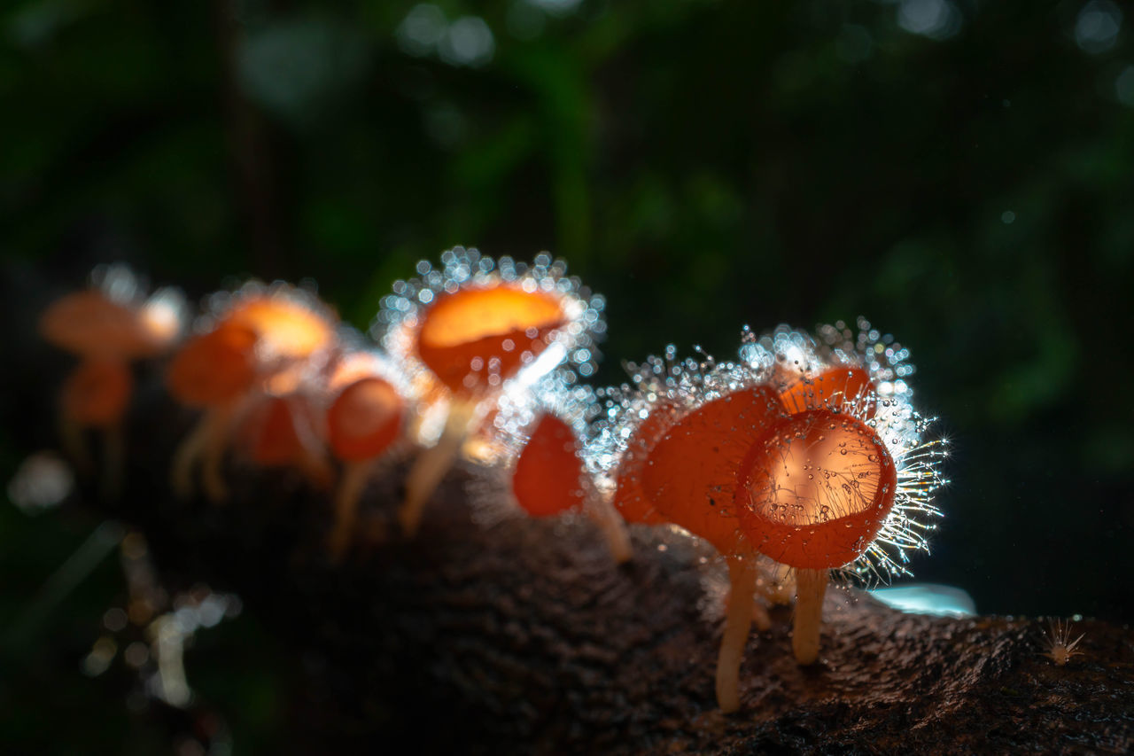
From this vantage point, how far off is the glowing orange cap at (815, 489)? It's 7.5 cm away.
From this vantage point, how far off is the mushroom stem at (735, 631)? It's 8.0 cm away.
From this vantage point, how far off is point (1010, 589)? It's 7.6 cm away.
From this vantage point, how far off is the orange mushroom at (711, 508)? It's 7.6 cm away.
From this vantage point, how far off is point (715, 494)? It's 7.6 cm away.
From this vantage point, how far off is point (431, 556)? It's 12.0 cm away.
